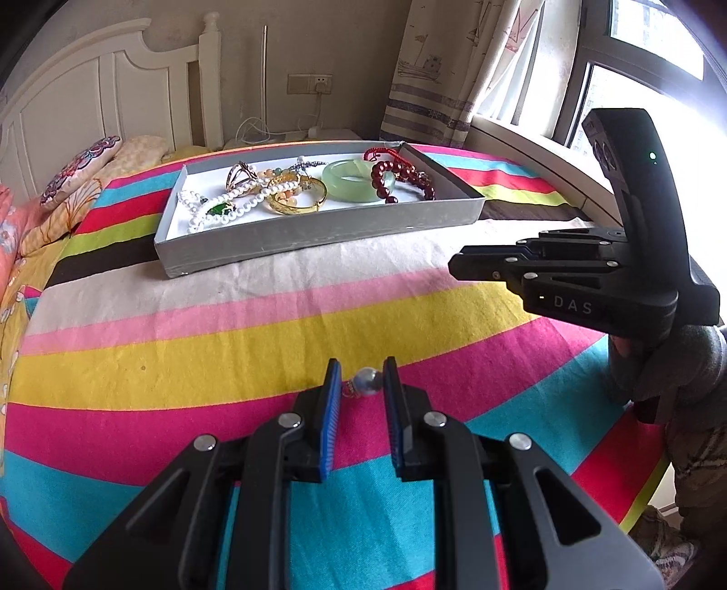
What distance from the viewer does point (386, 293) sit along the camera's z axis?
0.187m

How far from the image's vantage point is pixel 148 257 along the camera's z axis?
187mm

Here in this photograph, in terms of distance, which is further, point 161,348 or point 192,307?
point 192,307

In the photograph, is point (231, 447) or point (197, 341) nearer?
point (231, 447)

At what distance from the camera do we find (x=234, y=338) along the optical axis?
0.150 meters

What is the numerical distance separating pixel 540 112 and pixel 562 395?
97.1cm

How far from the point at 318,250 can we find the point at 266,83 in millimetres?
1027

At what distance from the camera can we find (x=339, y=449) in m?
0.116

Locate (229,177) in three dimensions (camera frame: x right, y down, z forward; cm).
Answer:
(-14.4, -13.2, 26.0)

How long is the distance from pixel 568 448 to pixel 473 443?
118 millimetres

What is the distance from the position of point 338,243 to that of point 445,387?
13.5cm

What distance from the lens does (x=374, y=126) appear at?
41.60 inches

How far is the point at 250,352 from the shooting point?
0.146m

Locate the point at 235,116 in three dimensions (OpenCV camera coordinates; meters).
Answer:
(-0.492, -0.705, 0.836)

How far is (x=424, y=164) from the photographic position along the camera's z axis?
0.320 meters

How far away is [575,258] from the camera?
150 millimetres

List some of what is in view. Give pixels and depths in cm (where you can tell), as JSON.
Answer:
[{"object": "window", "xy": [636, 68]}, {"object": "pearl earring", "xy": [367, 381], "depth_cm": 11.6}, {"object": "grey tray", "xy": [296, 236], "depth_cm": 19.7}, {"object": "striped bedspread", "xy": [182, 354], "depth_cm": 13.7}]
